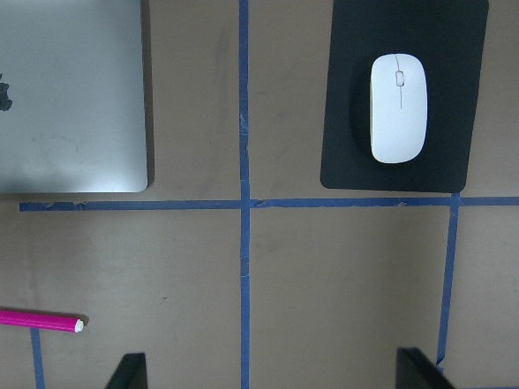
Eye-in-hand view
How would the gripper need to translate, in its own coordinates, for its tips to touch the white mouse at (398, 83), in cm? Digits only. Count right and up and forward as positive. (15.0, 16.5, 27.0)
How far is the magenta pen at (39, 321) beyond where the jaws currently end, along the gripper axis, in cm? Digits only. 30.0
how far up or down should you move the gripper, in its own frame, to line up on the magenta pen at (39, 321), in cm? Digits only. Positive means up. -9.6
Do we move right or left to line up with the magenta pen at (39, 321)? left
